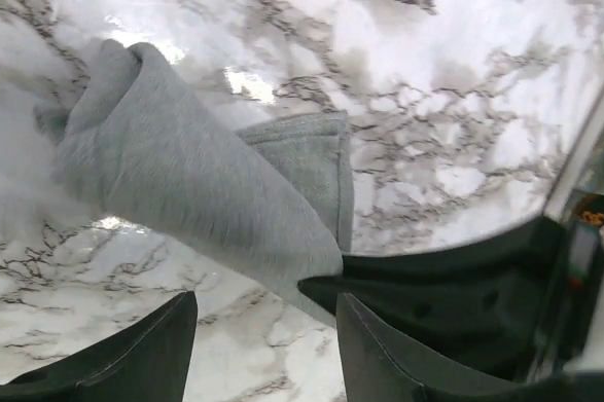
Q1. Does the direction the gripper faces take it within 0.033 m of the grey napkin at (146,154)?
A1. no

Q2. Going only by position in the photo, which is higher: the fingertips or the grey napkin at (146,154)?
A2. the grey napkin at (146,154)

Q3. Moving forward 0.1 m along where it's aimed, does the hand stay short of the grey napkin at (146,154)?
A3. no

